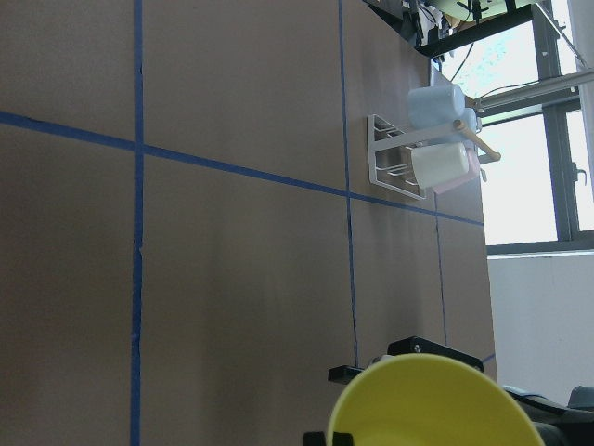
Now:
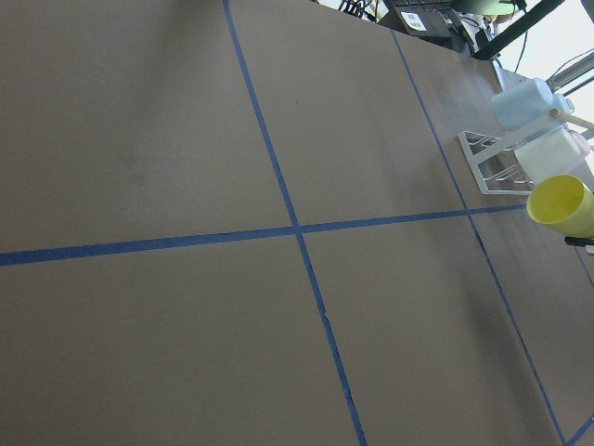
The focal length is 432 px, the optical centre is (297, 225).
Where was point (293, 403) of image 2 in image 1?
[59, 333]
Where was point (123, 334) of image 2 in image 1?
out of view
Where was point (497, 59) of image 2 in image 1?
[439, 61]
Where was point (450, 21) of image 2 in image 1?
[408, 5]
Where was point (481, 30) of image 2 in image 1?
[435, 27]
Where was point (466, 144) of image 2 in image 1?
[372, 128]
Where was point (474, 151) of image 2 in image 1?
[377, 138]
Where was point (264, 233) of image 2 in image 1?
[93, 137]
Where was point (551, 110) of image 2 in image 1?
[456, 120]
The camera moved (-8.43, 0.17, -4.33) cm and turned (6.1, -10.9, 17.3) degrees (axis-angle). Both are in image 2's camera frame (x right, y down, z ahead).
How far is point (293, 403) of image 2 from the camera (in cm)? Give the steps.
Same point in image 1: (59, 333)
Lens distortion: small
Without the rotation = (59, 333) rotated by (-6.1, 10.9, -17.3) degrees = (196, 425)
Shift in x = 196 - 293 = -97 px
Pixels from centre = 196 - 297 = -101 px
Depth = (focal length · move right - pixels from centre · move ahead) / shift = (432 · (-8.43) - (-101) · (-4.33)) / (-97) = (-3641.76 - 437.33) / (-97) = -4079.09 / (-97) = 42.1 cm
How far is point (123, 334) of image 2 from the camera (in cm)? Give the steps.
Same point in image 1: out of view, so can't triangulate
Depth ≈ 35.2 cm
